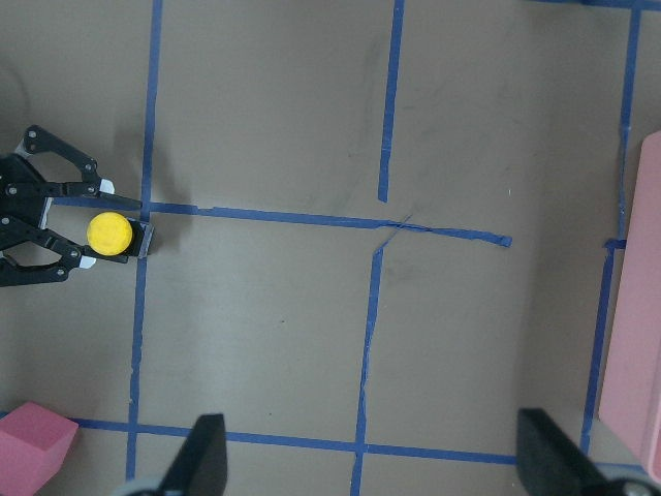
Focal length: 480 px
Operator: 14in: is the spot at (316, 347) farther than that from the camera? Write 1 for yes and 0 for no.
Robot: 1
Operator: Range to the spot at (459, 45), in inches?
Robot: 18.8in, roughly.
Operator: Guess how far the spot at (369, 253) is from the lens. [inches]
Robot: 19.4in or so.
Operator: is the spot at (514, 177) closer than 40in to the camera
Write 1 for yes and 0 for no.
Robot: 1
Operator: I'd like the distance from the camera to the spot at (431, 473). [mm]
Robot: About 508mm.
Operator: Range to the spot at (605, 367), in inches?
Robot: About 19.5in.
